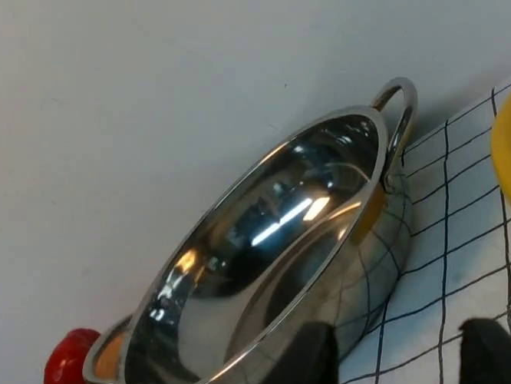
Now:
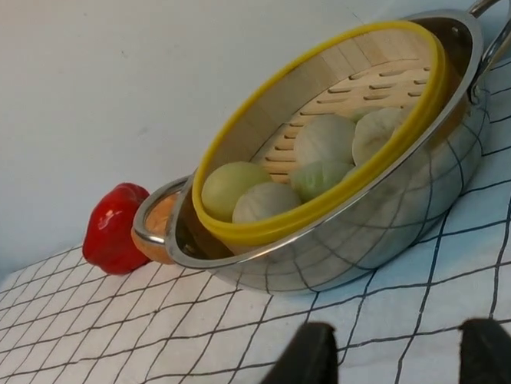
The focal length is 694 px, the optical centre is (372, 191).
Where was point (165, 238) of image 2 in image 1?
[115, 382]
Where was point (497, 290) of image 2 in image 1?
[443, 371]
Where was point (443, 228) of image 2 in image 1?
[386, 315]
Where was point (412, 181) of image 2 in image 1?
[343, 279]
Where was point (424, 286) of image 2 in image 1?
[373, 376]
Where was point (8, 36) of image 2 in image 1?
out of view
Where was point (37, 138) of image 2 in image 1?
out of view
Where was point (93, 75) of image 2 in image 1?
[26, 229]
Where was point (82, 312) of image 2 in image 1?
out of view
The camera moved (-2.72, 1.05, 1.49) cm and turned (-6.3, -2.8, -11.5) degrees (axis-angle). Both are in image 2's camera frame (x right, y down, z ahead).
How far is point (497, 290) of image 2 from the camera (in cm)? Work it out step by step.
Match in image 1: (443, 371)
Lens distortion: small
Corrected for the turn = (443, 371) rotated by (6.3, 2.8, 11.5) degrees = (446, 306)
Shift in x = 446 - 497 = -51 px
Pixels from centre = 446 - 372 = 74 px
Depth = (focal length × move right - pixels from centre × move ahead) / shift = (694 × (-2.72) - 74 × 1.49) / (-51) = (-1887.68 - 110.26) / (-51) = -1997.94 / (-51) = 39.2 cm
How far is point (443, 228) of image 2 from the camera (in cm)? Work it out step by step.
Match in image 1: (386, 315)
Lens distortion: small
Corrected for the turn = (386, 315) rotated by (6.3, 2.8, 11.5) degrees = (402, 242)
Shift in x = 402 - 443 = -41 px
Pixels from centre = 402 - 372 = 30 px
Depth = (focal length × move right - pixels from centre × move ahead) / shift = (694 × (-2.72) - 30 × 1.49) / (-41) = (-1887.68 - 44.7) / (-41) = -1932.38 / (-41) = 47.1 cm
